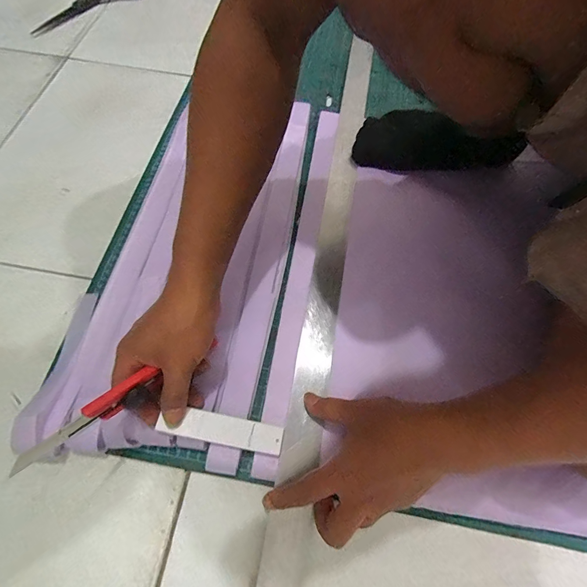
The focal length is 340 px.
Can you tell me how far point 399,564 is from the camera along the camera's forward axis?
0.303 meters

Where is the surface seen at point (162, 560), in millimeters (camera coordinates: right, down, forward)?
(-115, 234, 297)

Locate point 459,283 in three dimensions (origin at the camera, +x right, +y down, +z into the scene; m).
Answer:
(0.196, -0.012, 0.399)

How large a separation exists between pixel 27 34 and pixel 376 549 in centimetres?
94.4

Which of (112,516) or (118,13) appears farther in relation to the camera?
(118,13)

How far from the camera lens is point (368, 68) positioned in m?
0.579

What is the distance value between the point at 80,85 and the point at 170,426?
22.68 inches

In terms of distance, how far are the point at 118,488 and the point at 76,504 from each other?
38 millimetres

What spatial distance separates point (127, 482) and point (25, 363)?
6.86 inches

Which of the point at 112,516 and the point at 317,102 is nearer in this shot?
the point at 112,516

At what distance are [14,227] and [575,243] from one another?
2.138 feet

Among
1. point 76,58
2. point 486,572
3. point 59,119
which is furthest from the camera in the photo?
point 76,58

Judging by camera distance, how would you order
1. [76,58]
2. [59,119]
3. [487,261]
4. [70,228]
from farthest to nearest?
1. [76,58]
2. [59,119]
3. [70,228]
4. [487,261]

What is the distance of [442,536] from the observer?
0.312 m

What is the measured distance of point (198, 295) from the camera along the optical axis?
0.284 m

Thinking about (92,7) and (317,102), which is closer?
(317,102)

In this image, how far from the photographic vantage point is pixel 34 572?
11.59 inches

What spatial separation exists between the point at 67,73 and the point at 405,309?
2.197ft

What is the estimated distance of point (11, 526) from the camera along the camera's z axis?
0.303m

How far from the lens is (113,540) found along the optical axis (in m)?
0.303

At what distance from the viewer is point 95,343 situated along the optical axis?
0.356 m

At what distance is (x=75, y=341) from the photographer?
14.33 inches

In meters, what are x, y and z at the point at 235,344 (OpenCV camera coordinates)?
(-0.063, 0.056, 0.370)
